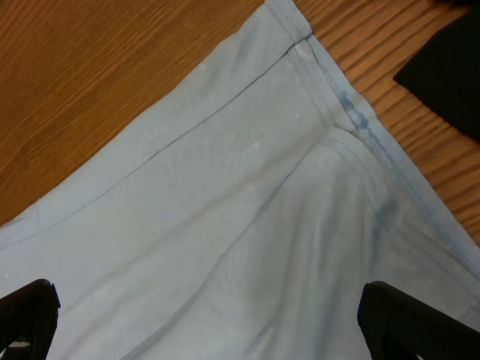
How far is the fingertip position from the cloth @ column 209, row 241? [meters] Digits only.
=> 0.172
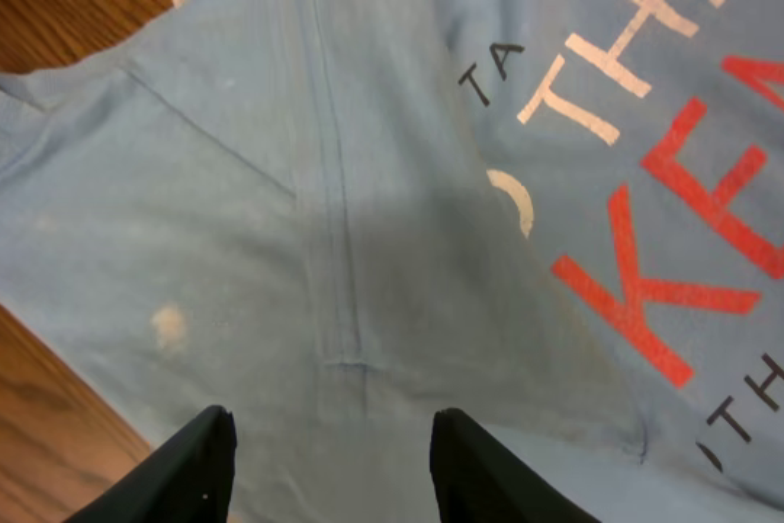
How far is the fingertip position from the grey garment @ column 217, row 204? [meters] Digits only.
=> 0.105
